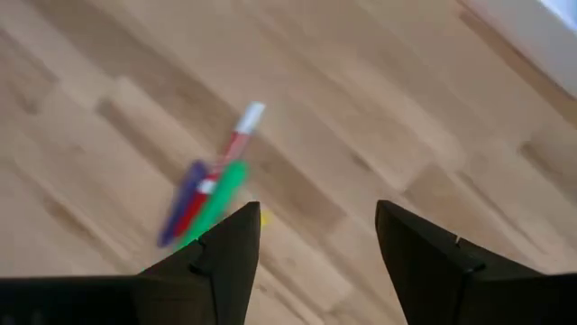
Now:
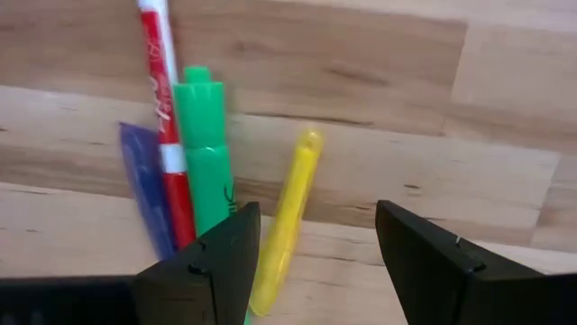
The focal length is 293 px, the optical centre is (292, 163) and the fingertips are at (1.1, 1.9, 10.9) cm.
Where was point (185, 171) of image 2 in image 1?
[207, 195]
